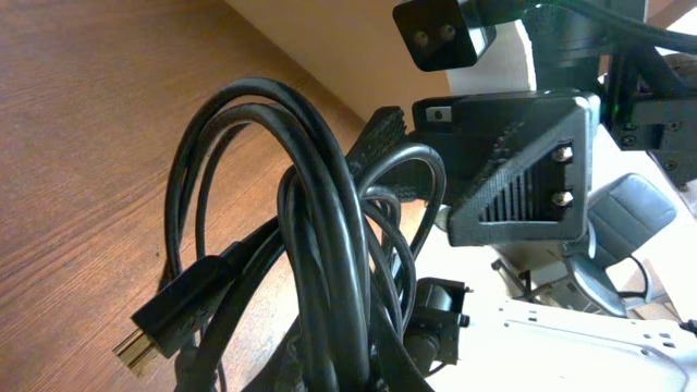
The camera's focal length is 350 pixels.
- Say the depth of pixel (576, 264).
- Roughly 2.298 metres from the viewpoint.
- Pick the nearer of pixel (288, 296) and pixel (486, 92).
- Pixel (486, 92), it seems.
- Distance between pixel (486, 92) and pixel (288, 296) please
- The distance is about 0.360 metres.
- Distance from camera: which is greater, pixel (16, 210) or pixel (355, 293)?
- Pixel (16, 210), it's more distant.
